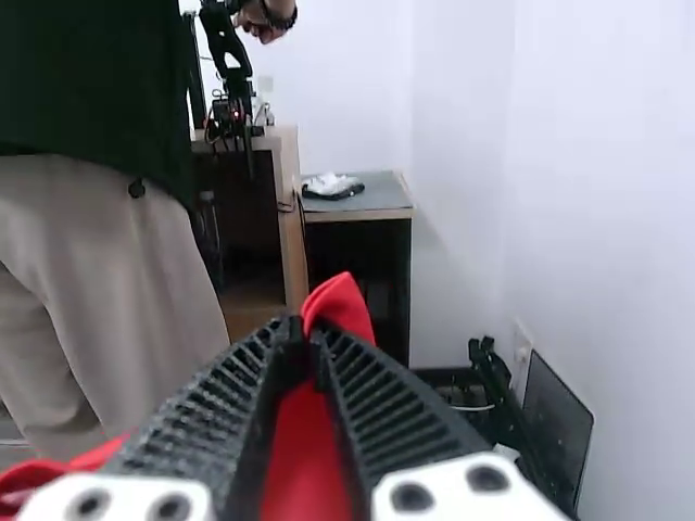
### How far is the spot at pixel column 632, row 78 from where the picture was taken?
About 0.568 m from the camera.

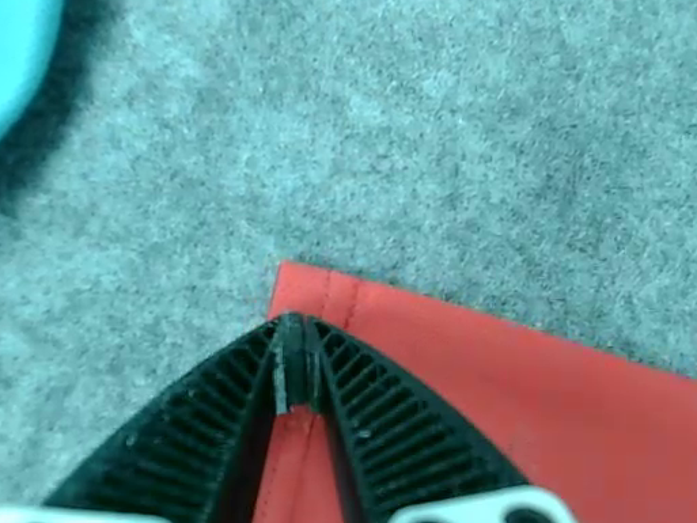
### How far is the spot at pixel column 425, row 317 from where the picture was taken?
About 0.143 m from the camera.

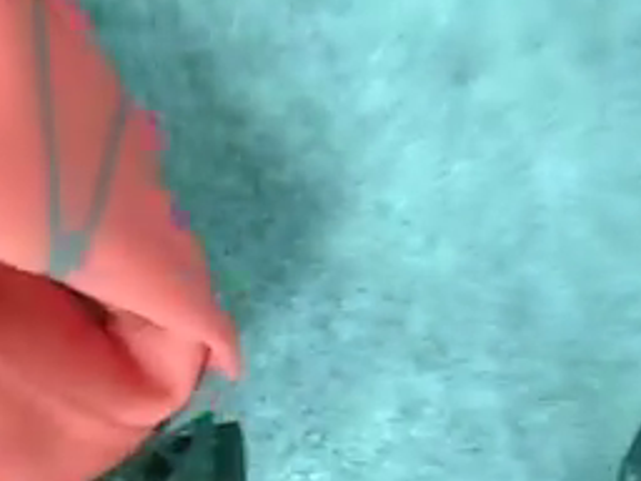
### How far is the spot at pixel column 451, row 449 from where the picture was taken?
About 0.216 m from the camera.

